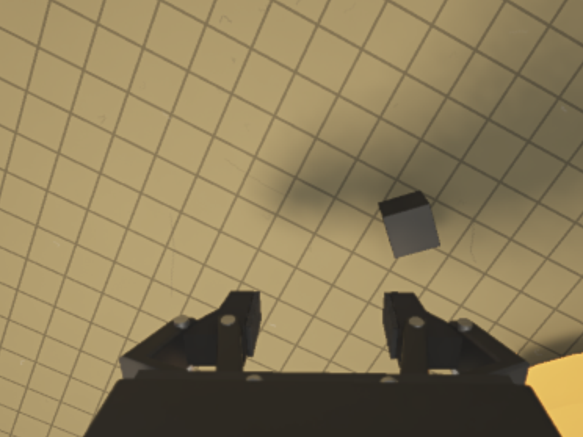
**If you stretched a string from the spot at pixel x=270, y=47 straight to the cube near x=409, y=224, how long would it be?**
That's roughly 10.9 centimeters.

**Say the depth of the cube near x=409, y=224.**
I'd say 19.9 centimeters.

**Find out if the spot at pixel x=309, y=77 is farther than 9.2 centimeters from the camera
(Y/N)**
Y

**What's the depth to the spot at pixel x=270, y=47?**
It's about 20.0 centimeters away.

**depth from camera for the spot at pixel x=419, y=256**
23.0 centimeters or so.

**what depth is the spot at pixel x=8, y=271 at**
It's about 26.0 centimeters away.

